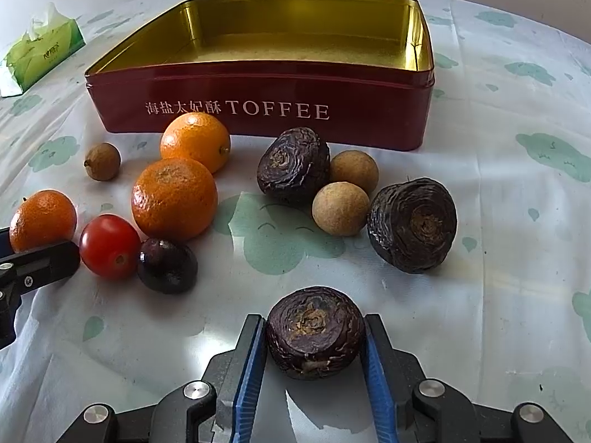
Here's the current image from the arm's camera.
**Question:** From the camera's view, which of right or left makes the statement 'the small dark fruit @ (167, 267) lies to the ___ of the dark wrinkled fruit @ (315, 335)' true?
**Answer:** left

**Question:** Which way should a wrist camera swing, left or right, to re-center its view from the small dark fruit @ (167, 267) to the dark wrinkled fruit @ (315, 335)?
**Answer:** right

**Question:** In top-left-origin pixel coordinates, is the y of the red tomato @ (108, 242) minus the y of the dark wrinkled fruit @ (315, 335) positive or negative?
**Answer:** negative

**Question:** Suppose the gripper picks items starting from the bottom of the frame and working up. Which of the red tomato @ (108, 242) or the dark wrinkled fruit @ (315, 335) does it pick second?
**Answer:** the red tomato

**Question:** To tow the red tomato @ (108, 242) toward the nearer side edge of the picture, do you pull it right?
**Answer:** no

